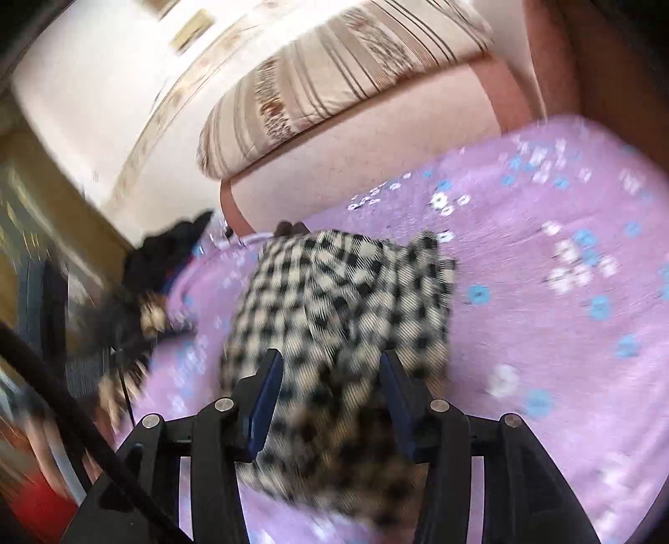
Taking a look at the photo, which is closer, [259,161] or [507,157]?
[507,157]

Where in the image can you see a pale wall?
[96,105]

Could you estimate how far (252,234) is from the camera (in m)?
0.683

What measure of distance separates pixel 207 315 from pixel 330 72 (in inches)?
23.47

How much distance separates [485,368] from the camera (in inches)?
6.75

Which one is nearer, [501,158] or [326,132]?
[501,158]

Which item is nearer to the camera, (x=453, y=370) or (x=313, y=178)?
(x=453, y=370)

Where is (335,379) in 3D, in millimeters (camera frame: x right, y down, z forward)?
(3, 68, 186)

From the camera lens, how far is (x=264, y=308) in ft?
0.896

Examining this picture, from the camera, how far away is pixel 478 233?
0.258m

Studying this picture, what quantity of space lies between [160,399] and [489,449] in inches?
22.90

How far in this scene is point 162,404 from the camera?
40.6 cm

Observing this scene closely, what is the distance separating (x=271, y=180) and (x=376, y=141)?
26.3 centimetres

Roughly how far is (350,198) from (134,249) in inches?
34.73

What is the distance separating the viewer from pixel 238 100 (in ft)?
1.688

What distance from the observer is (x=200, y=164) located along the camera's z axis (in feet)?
1.847

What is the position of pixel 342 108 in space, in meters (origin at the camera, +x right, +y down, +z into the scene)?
(0.023, -0.356, 0.419)

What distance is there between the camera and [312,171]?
527mm
